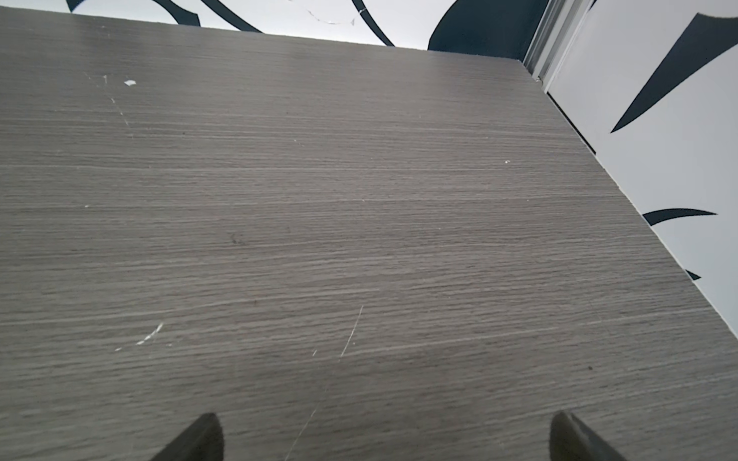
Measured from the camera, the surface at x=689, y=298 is 22.3 cm away.
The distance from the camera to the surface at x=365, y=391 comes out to 15.8 cm.
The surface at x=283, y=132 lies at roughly 27.6 cm from the camera.
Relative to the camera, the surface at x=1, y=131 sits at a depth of 23.8 cm.
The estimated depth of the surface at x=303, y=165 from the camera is 25.3 cm.
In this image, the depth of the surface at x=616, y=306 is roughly 20.9 cm.
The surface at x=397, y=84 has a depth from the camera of 35.5 cm.
